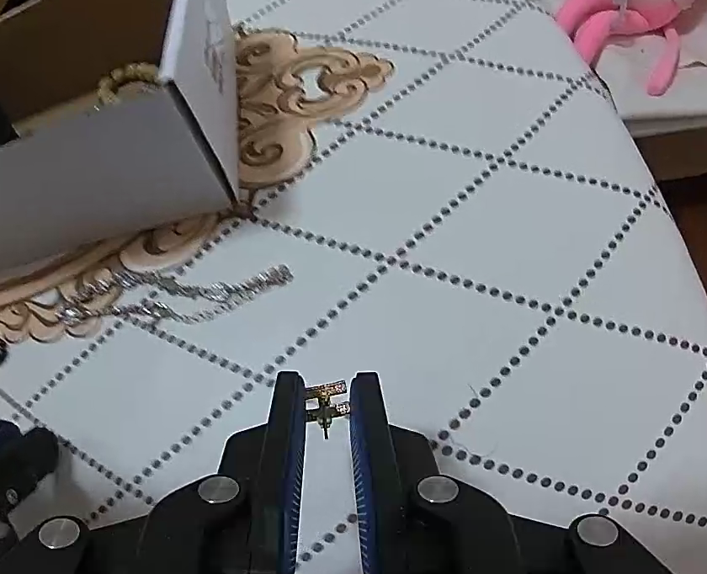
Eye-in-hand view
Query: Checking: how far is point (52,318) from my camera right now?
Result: About 0.197 m.
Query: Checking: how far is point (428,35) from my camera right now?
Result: About 0.239 m.
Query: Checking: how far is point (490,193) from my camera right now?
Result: About 0.193 m.
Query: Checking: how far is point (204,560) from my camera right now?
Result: About 0.064 m.
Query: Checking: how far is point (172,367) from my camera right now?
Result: About 0.180 m.
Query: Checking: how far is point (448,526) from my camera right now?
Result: About 0.071 m.
